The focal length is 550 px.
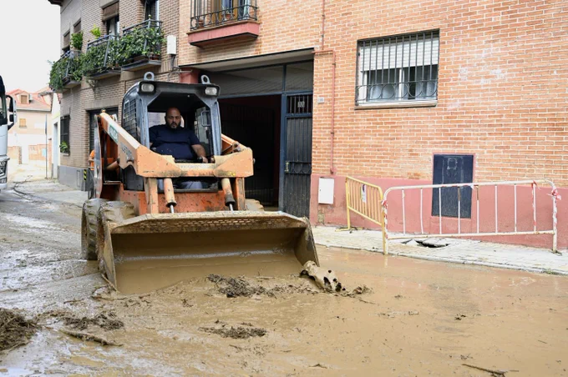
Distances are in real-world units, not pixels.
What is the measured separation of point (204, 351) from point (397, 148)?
288 inches

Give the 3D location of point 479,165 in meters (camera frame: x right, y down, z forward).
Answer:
(3.39, -0.40, 9.55)

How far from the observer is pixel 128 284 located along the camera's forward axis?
215 inches

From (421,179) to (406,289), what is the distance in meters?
4.38

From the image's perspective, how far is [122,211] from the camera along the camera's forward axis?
6281 mm

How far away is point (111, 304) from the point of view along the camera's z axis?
5.09m

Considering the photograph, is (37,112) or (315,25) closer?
(315,25)

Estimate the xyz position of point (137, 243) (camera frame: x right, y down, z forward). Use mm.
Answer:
(-1522, 568, 5730)

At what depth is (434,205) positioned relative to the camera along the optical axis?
1006 cm

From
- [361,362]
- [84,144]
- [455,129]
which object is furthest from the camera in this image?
[84,144]

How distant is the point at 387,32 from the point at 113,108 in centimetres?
1080

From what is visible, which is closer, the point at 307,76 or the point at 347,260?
the point at 347,260

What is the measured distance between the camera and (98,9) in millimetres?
19391

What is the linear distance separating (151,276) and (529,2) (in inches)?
294

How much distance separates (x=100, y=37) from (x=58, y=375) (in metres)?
17.2

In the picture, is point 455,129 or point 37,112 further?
point 37,112

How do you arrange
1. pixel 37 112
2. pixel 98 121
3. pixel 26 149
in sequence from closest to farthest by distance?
1. pixel 98 121
2. pixel 26 149
3. pixel 37 112

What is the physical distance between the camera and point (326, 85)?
11562mm

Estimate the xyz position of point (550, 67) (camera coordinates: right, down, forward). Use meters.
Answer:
(4.24, -1.92, 8.80)

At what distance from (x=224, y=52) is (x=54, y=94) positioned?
1930 cm

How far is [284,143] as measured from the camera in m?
12.8

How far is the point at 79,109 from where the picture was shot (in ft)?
69.0

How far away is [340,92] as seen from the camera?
37.2ft
